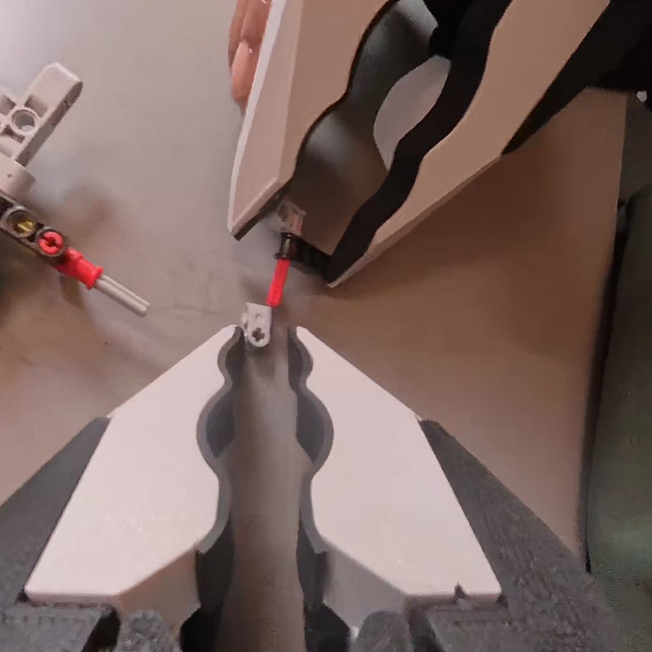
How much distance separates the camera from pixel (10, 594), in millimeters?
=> That's 54 mm.
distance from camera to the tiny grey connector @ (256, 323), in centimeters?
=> Close to 15 cm.
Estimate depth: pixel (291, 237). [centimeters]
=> That's 15 cm.
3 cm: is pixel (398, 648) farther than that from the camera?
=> Yes.
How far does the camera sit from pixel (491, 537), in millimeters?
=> The camera is 73 mm from pixel (491, 537).
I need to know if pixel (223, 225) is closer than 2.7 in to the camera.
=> No.
